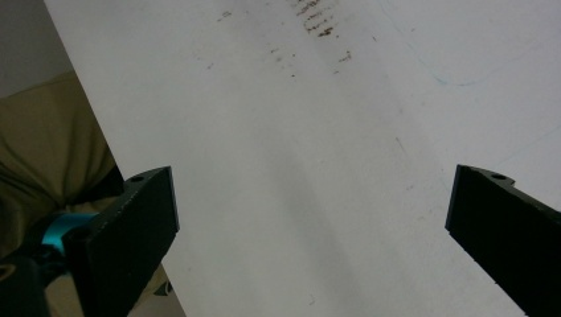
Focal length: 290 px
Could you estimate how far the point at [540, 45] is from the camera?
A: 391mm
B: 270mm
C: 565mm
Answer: B
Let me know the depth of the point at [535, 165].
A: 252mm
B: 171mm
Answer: A
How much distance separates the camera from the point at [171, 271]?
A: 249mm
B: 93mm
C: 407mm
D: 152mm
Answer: A
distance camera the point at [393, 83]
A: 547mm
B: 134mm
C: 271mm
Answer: C
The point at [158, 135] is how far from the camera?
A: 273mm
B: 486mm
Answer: A
